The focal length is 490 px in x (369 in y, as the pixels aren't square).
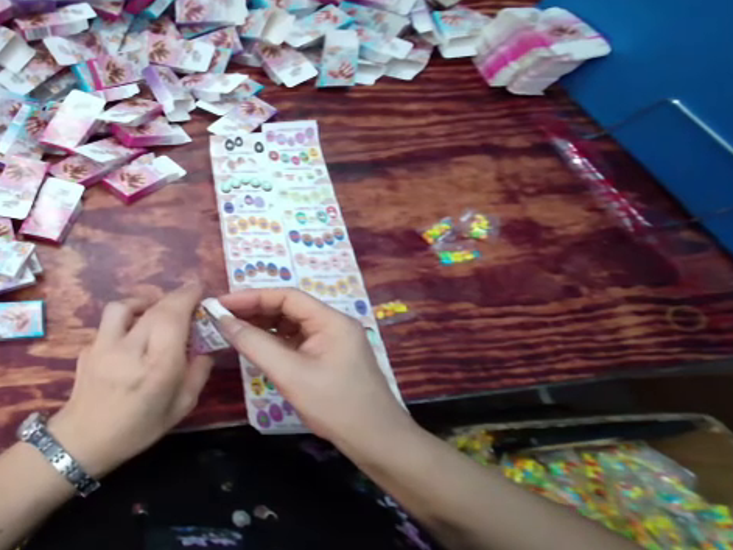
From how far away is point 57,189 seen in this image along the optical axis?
15.85 inches

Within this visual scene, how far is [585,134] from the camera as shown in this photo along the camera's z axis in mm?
715

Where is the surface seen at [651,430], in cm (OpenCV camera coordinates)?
(25.6, 20.3, 71.7)

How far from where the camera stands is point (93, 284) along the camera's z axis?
0.409m

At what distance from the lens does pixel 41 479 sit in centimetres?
23.8

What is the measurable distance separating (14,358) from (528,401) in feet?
2.655

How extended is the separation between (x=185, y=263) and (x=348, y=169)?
0.239 meters

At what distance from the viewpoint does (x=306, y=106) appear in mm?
597

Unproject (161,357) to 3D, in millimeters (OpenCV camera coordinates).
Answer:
(-106, 65, 265)

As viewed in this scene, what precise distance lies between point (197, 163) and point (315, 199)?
136 mm

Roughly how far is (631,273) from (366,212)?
0.261 m

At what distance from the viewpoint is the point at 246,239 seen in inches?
18.07

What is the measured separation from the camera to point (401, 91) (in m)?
0.654

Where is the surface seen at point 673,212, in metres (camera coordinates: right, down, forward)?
(0.287, -0.093, 0.700)

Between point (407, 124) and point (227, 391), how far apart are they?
0.448 meters

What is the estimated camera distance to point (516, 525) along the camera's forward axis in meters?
0.323

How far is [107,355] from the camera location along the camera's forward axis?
0.263m
